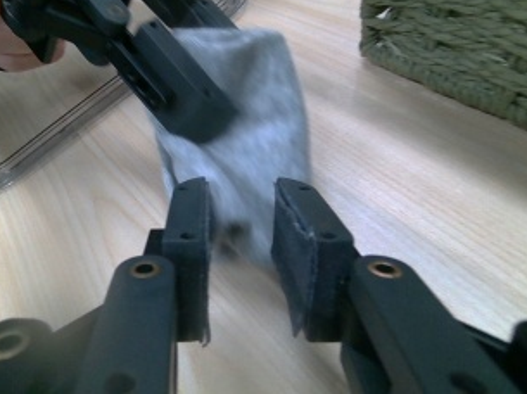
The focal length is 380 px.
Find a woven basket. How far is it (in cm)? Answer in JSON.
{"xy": [474, 35], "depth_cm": 11.8}
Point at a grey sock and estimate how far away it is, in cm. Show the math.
Position in the image: (258, 152)
Edges: (224, 30), (239, 252)
Apparent size = √((239 - 224)² + (252 - 30)²) = 223 px
Actual size ≈ 7.2 cm
Depth = focal length · actual size / apparent size = 380 · 7.2 / 223 = 12.3 cm
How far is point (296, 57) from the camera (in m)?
0.181
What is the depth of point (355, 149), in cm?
14.2
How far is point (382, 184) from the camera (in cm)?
13.0
